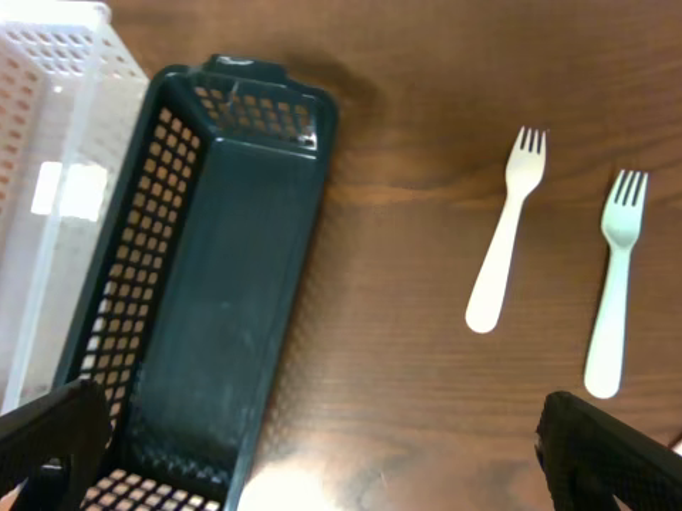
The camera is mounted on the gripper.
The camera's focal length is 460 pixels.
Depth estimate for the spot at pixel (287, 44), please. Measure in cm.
38.3
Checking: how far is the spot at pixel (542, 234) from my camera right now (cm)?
34.0
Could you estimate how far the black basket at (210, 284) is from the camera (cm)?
35.0
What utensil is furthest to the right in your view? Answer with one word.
Fork
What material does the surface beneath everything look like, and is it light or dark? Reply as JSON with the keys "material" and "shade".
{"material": "wood", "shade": "dark"}
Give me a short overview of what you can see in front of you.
A long, dark basket with perforated sides lies on the left of a brown wooden surface, next to a whitish, translucent one that is partly out of view. Two forks, one white and one pale green, lie on the right with their tines pointing away from me. The dark tips of my gripper show at the lower left and lower right.
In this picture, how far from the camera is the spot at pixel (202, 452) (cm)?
33.0
